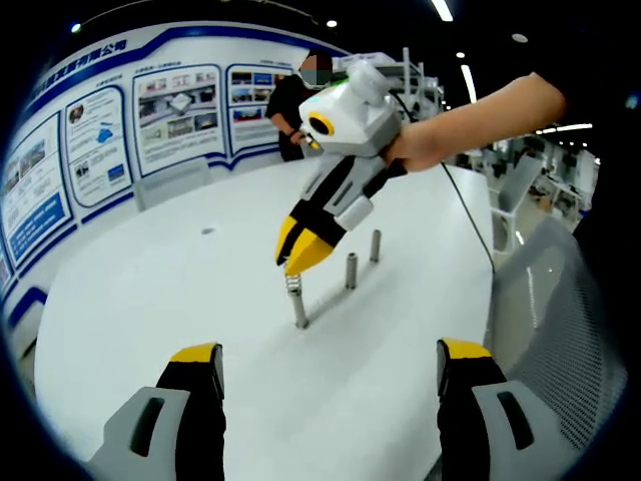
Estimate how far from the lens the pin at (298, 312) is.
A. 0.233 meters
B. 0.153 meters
A
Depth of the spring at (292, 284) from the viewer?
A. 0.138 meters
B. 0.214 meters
B
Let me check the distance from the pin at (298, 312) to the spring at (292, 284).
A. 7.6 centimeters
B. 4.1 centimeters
B
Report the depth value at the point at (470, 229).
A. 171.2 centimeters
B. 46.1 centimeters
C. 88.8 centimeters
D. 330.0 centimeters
B
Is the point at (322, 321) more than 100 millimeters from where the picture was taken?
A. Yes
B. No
A
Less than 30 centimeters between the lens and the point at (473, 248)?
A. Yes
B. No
B
